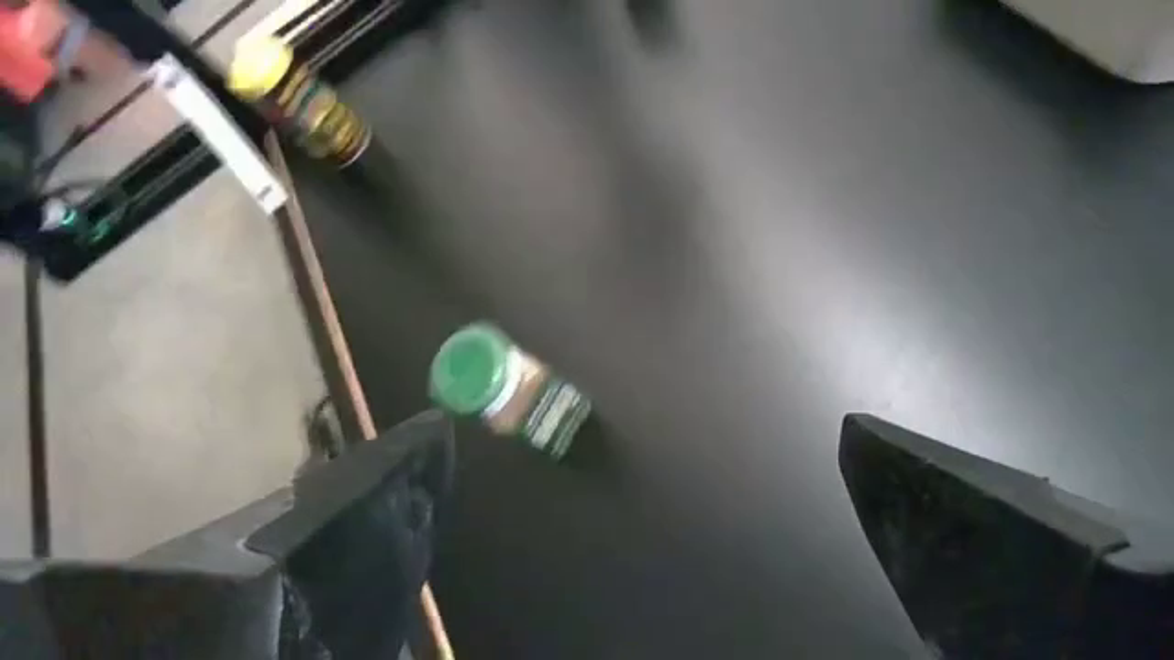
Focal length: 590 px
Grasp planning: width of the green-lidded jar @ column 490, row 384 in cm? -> The green-lidded jar @ column 490, row 384 is approximately 4.0 centimetres in width.
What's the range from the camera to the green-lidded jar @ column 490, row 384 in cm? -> Looking through the camera, the green-lidded jar @ column 490, row 384 is about 28.7 centimetres away.
